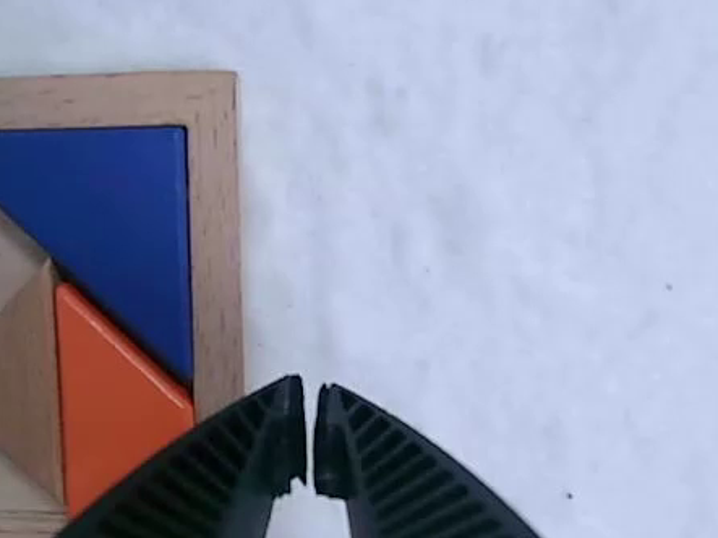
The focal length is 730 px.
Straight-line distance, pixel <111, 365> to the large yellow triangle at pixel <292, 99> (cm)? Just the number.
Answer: not in frame
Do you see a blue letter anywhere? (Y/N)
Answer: N
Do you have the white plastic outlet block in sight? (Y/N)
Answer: N
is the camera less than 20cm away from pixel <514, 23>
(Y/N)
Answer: Y
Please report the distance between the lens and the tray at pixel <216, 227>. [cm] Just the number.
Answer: 14
